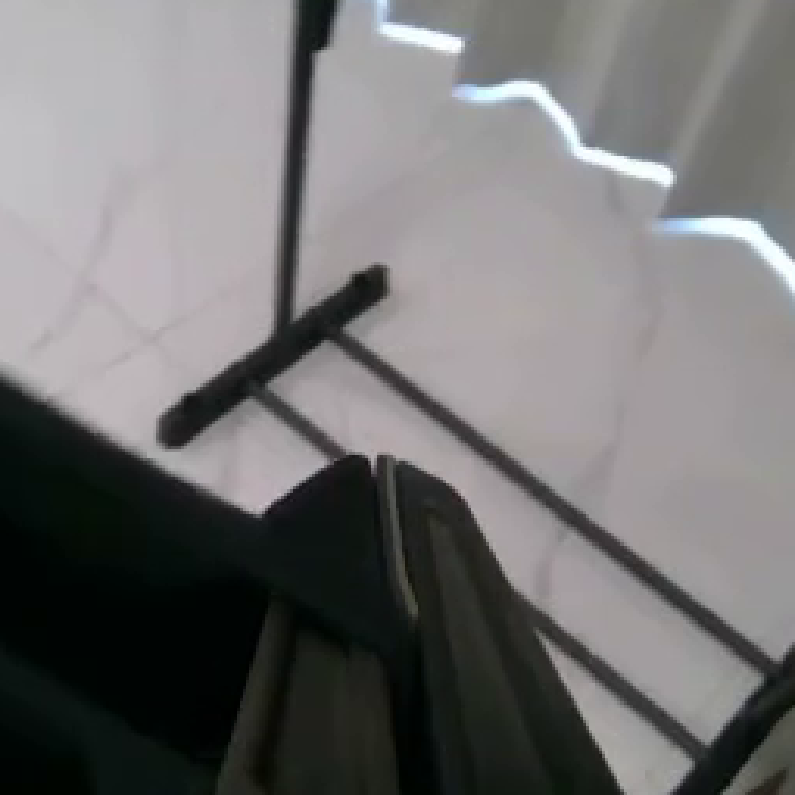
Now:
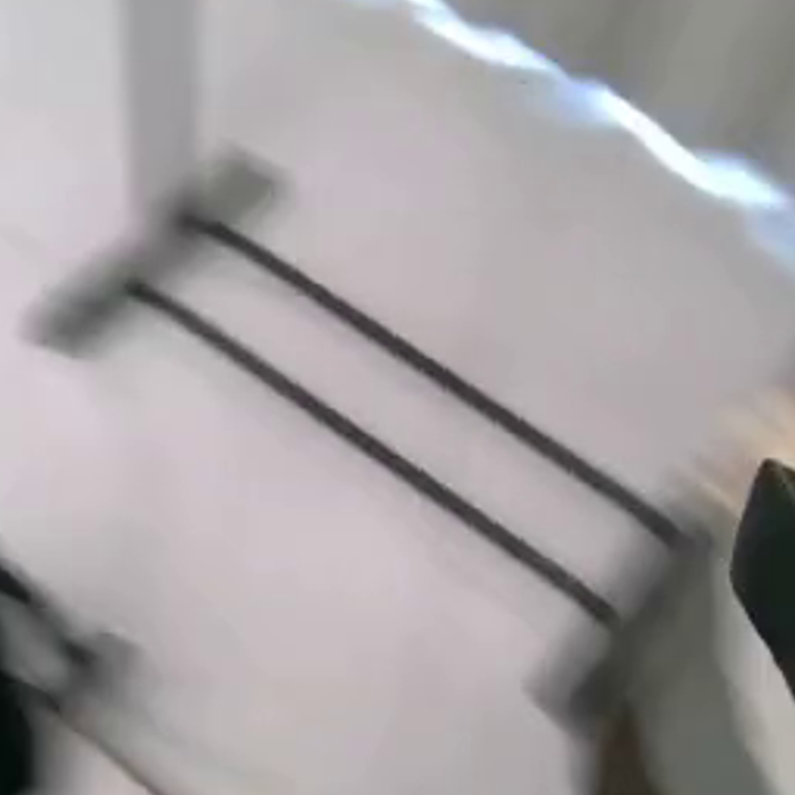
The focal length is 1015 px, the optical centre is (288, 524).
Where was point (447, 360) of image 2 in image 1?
[553, 475]
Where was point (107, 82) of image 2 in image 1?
[231, 183]
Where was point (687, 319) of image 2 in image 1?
out of view
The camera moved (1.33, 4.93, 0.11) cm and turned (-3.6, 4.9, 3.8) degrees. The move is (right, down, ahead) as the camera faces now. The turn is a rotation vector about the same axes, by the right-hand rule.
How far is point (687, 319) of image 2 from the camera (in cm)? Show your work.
Same point in image 1: out of view, so can't triangulate
Depth ≈ 135.3 cm
